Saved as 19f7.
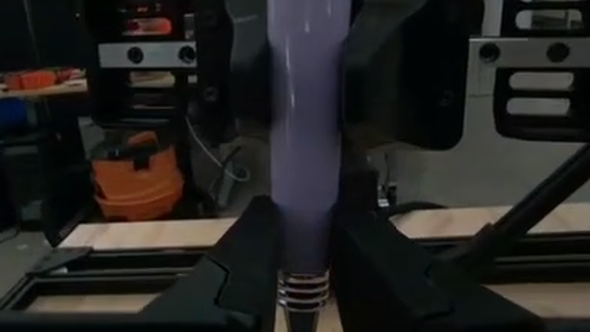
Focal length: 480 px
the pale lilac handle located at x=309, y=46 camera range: 0.09 m
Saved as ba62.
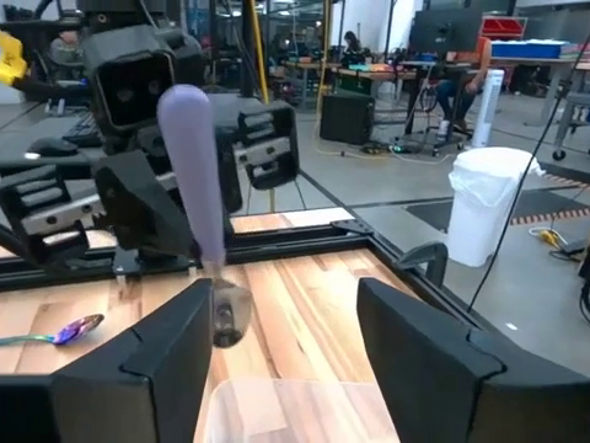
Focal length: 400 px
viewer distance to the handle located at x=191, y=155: 0.14 m
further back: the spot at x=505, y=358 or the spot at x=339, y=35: the spot at x=339, y=35
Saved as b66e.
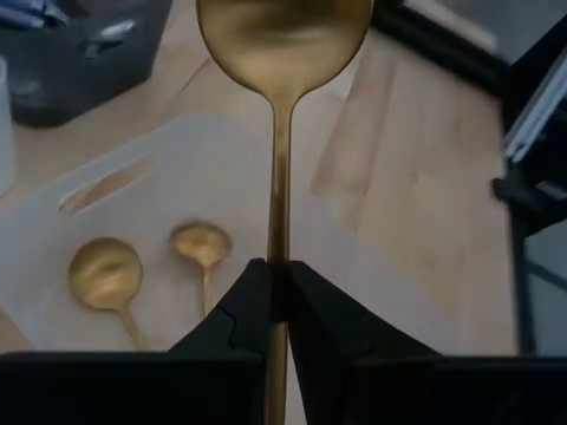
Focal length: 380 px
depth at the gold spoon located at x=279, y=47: 0.11 m
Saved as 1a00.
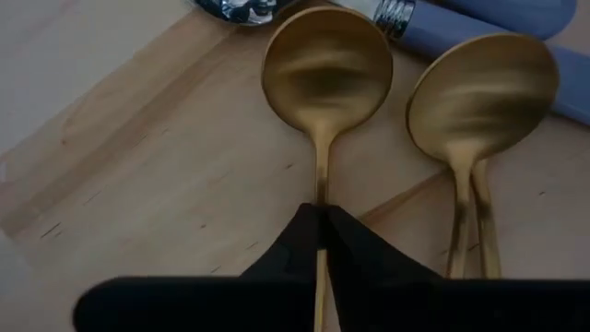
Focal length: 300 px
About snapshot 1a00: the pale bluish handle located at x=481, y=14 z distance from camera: 0.09 m
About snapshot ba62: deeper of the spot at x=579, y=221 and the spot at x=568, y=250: the spot at x=579, y=221
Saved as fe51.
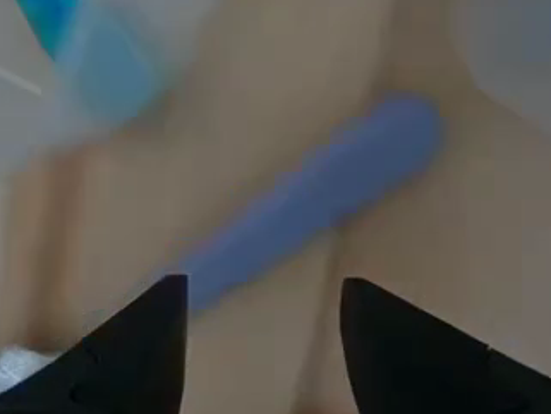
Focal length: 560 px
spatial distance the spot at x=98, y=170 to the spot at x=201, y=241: 0.03 m
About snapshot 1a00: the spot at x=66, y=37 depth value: 0.10 m
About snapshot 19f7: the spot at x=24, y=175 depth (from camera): 2.57 m
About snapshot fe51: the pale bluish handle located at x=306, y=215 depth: 0.14 m
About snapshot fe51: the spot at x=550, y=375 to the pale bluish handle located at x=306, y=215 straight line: 0.07 m
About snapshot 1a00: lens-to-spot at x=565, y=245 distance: 0.10 m
